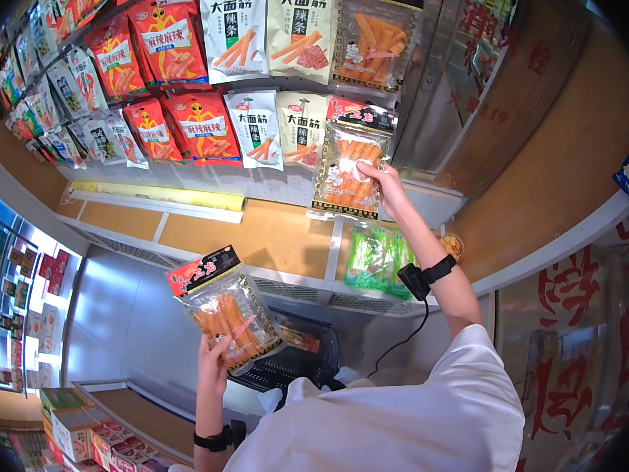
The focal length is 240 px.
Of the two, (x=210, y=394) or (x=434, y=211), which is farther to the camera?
(x=434, y=211)

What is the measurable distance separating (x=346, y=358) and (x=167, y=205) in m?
1.313

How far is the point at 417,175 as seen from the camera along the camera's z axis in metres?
1.094

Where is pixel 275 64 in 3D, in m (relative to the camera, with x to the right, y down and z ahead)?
(-0.072, -0.332, 0.377)

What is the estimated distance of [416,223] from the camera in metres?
0.382

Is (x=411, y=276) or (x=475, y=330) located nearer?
(x=475, y=330)

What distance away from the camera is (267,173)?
2.693ft

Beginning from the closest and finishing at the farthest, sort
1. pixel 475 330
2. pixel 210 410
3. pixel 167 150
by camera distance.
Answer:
pixel 475 330, pixel 210 410, pixel 167 150

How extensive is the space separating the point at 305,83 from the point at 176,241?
2.870 ft

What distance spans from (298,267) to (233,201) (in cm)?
40.1

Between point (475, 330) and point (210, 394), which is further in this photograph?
point (210, 394)

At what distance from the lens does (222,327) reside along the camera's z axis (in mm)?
383

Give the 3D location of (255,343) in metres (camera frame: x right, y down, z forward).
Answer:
(-0.108, 0.199, 0.408)

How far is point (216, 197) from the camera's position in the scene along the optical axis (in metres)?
1.003

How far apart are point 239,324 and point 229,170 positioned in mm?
636

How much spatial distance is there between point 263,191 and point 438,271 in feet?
2.459

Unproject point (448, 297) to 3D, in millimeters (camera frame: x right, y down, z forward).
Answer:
(219, 100, 341)

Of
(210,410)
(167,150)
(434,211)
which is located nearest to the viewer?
(210,410)

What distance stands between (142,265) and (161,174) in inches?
40.59

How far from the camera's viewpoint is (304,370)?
1.191 meters

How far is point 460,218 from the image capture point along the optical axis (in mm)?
896

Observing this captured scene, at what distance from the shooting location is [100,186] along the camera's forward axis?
40.80 inches

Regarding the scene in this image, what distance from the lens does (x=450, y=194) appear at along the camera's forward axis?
0.747 m
